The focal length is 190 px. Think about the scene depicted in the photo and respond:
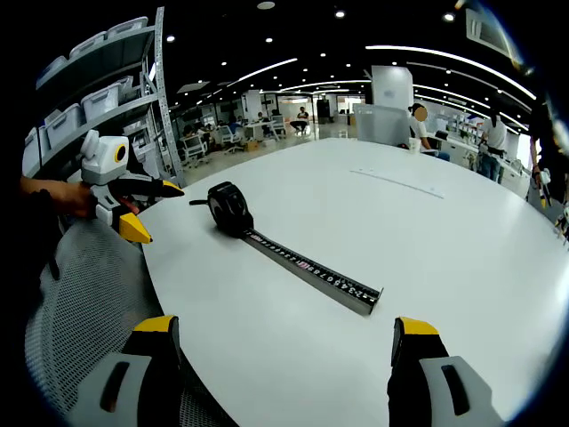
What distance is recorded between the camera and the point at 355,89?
4.299 m

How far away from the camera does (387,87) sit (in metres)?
2.676

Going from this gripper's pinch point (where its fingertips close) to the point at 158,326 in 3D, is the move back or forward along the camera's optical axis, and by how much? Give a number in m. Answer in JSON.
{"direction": "back", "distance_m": 0.049}

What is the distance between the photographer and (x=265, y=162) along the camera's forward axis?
0.687 metres

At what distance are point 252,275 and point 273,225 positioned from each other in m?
0.110

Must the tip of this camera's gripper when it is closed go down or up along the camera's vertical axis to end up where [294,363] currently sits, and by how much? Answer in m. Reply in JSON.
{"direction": "down", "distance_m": 0.064}

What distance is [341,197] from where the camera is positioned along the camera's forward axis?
37.7 centimetres

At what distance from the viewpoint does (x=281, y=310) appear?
19.2 cm

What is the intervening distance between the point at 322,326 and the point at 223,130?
554.6 cm

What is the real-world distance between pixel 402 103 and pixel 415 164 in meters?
3.578

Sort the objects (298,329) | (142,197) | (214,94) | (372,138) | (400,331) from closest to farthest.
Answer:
(400,331) → (298,329) → (142,197) → (372,138) → (214,94)

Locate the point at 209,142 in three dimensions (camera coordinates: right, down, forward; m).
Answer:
(-2.207, -2.389, 4.663)

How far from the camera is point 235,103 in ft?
15.784

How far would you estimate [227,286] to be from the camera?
0.227 metres

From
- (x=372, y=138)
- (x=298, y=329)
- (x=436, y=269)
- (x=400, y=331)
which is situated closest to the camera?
(x=400, y=331)

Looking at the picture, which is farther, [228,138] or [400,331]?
[228,138]

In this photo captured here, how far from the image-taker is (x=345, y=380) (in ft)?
0.393

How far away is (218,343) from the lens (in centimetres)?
16.1

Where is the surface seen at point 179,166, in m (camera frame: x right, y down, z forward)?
(-0.700, -0.389, 1.037)

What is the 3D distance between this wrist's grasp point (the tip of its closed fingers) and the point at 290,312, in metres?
0.070

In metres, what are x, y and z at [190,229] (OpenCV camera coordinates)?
(-0.198, 0.005, 0.353)

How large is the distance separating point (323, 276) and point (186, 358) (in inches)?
7.38

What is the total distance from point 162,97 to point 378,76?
13.367ft

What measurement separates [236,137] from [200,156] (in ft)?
3.716

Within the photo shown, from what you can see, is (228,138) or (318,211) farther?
(228,138)

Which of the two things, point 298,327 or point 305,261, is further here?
point 305,261

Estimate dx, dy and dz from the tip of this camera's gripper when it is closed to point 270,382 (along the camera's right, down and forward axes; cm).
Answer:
(-1.9, 7.8, 0.1)
